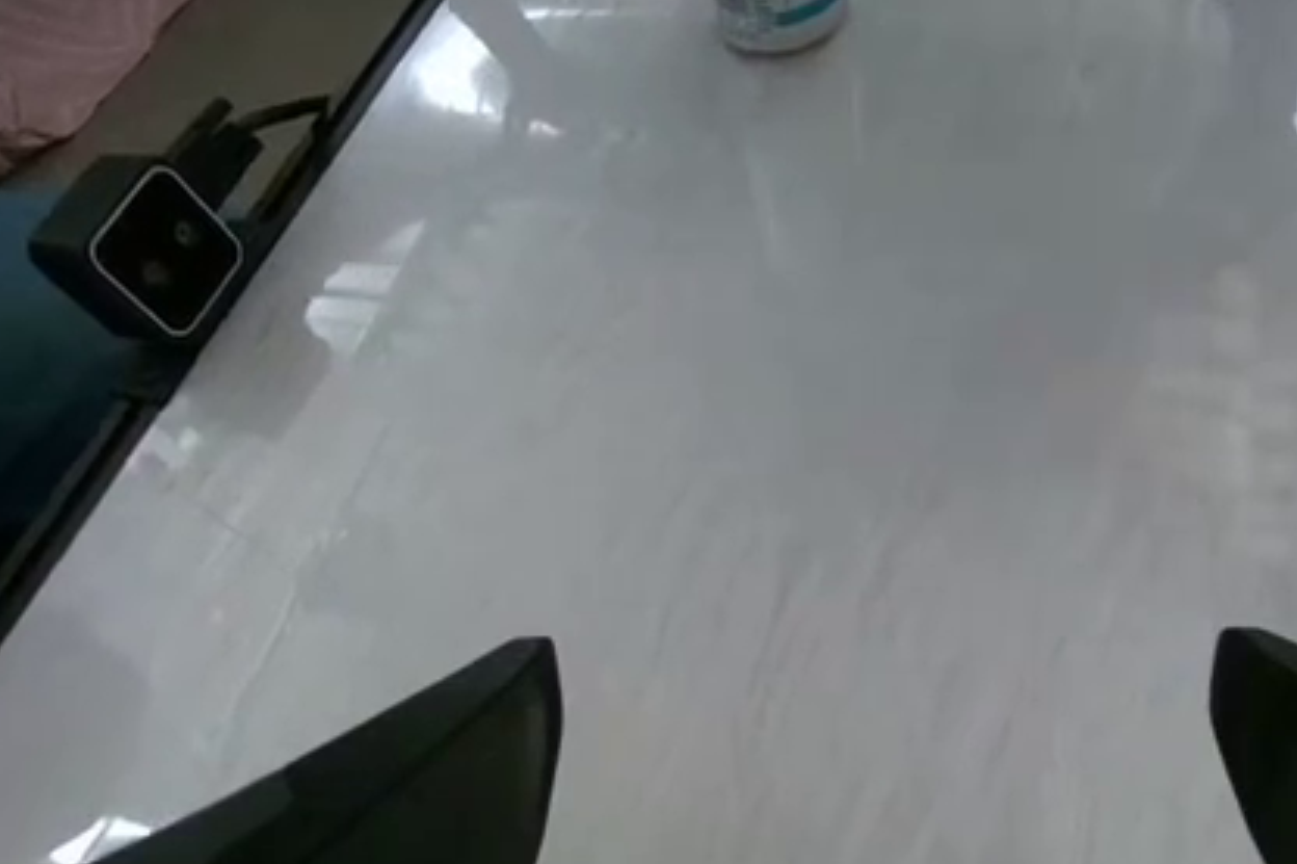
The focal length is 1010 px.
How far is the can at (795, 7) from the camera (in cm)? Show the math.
Physical size ≈ 4.9 cm
Opposite edges: (718, 7), (846, 7)
Size in the image = 846 − 718 = 128 px
Depth = focal length × physical size / size in the image = 1010 × 4.9 / 128 = 38.7 cm
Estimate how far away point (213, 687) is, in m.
0.296
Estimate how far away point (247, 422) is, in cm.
34.2
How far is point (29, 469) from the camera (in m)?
0.496
